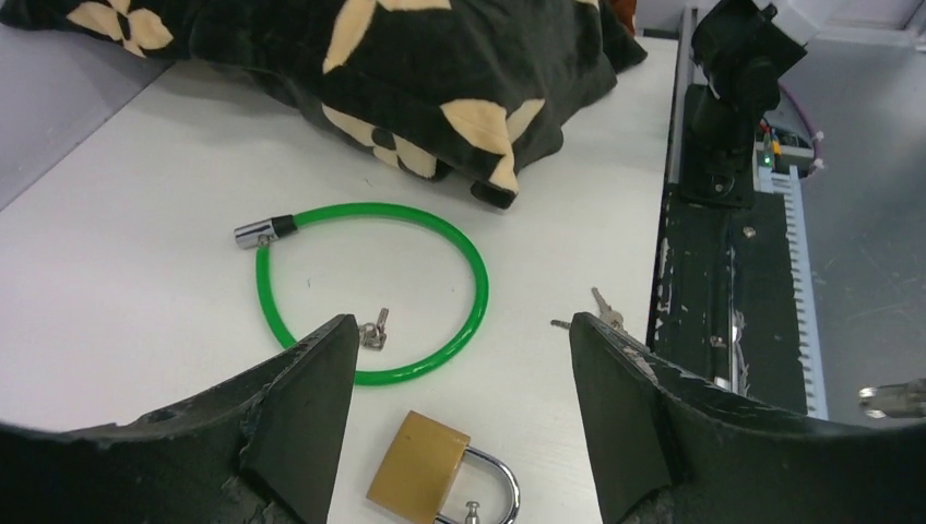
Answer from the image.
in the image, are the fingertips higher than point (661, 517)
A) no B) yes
B) yes
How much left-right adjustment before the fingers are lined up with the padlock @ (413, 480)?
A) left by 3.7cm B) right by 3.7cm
A) left by 3.7cm
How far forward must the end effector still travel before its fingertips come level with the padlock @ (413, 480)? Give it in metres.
0.010m.
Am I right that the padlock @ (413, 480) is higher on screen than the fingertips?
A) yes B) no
B) no
